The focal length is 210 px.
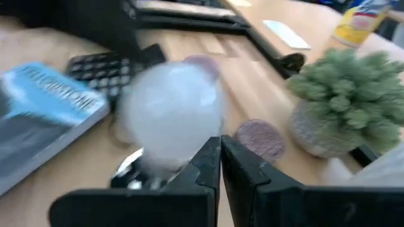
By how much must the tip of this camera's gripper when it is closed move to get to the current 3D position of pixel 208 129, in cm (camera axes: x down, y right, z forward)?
(-0.9, -0.6, 1.0)

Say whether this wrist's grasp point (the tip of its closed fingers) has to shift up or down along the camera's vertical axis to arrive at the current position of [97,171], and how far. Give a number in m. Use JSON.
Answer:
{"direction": "down", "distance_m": 0.042}

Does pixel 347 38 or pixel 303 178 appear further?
pixel 347 38

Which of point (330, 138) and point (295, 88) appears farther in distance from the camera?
point (295, 88)

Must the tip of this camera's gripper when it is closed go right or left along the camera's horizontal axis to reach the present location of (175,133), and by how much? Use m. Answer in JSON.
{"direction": "left", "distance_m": 0.025}

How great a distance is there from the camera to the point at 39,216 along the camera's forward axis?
0.17 m

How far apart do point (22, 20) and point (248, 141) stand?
216 millimetres

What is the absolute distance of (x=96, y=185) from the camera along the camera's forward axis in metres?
0.20

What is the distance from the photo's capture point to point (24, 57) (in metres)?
0.31

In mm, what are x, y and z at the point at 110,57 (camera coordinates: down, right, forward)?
(-87, -140, 317)

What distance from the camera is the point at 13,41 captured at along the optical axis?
1.095 ft

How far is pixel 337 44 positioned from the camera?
2.301 ft

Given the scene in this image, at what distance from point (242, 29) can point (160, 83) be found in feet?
1.62

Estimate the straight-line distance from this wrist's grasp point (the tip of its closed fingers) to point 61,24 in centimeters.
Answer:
11.5

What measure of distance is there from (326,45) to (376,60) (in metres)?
0.53

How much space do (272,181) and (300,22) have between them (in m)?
0.90

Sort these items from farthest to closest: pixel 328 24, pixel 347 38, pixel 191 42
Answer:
1. pixel 328 24
2. pixel 347 38
3. pixel 191 42

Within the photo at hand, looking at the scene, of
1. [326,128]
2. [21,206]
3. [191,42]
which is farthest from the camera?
[191,42]

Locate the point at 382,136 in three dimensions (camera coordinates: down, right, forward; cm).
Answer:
(2.3, 18.6, 20.7)

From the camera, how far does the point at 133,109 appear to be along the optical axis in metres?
0.12

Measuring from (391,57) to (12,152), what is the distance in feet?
3.40

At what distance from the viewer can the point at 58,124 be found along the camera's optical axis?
21.2 cm

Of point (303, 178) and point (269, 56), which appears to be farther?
point (269, 56)

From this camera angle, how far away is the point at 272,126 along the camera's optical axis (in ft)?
0.87

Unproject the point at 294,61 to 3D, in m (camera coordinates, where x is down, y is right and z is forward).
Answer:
(-0.116, 0.206, 0.449)

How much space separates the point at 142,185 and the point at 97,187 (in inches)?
1.86

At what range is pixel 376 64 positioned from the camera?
22.1 centimetres
